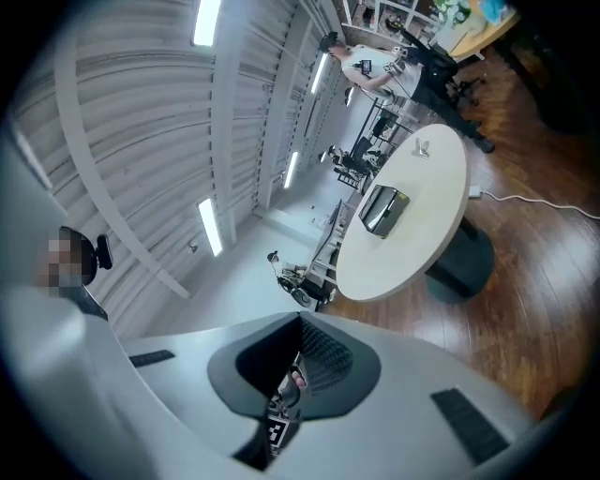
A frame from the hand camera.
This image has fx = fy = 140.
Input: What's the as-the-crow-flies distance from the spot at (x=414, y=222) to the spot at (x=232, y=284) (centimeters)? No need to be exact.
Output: 320 centimeters.
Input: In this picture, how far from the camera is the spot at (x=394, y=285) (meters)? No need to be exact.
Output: 0.35 meters.
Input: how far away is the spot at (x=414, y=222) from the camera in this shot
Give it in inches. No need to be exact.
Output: 15 inches.
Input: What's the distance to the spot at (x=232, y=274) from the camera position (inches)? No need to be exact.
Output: 116 inches.
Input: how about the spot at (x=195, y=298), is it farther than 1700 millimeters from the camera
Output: Yes.
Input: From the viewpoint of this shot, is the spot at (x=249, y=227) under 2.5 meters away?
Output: No.
